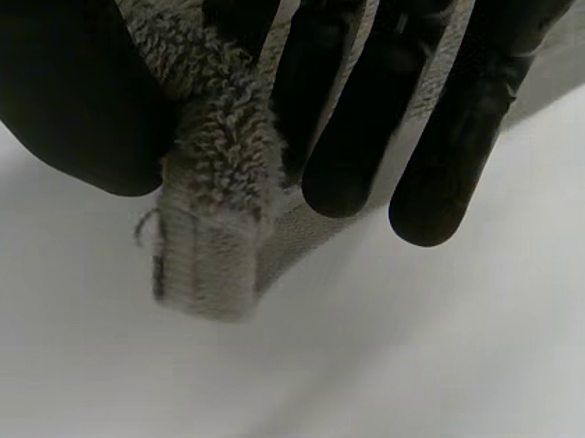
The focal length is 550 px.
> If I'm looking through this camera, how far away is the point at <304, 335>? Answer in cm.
Around 19.7 centimetres.
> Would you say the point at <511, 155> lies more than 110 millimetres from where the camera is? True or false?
True.
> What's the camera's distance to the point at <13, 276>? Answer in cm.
Around 17.5 centimetres.
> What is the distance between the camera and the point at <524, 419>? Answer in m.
Around 0.220 metres.
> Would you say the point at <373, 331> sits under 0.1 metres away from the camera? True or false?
False.
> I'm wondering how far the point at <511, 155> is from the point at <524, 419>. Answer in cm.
Around 10.8 centimetres.
